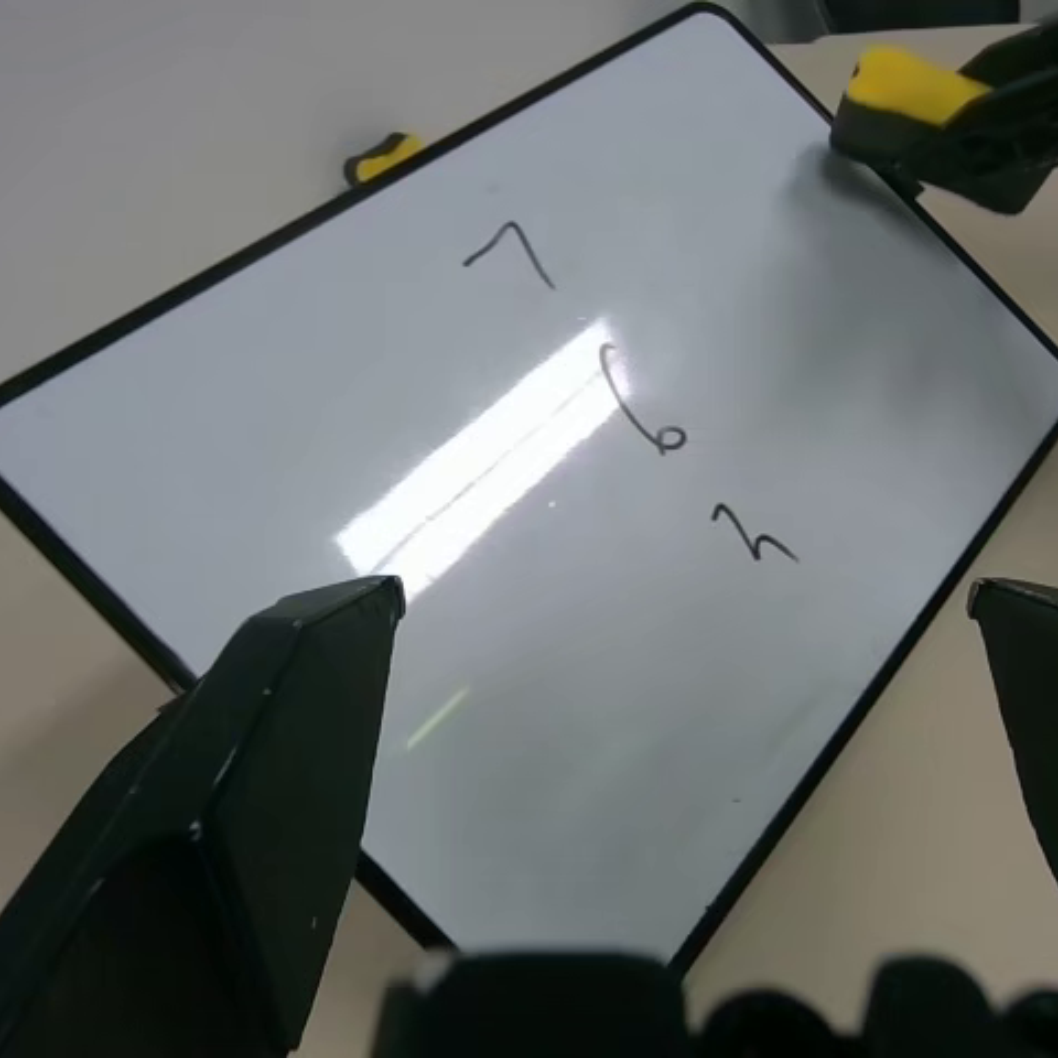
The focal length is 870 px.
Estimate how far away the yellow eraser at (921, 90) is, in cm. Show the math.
True size ~ 3.6 cm
Opposite edges: (855, 69), (964, 105)
Size in the image = sqrt((964 - 855)**2 + (105 - 69)**2) = 115 px
Distance from the camera = focal length * true size / size in the image = 870 * 3.6 / 115 = 27.2 cm
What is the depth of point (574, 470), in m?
0.232
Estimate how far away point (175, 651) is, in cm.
17.8
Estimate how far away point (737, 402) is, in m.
0.258
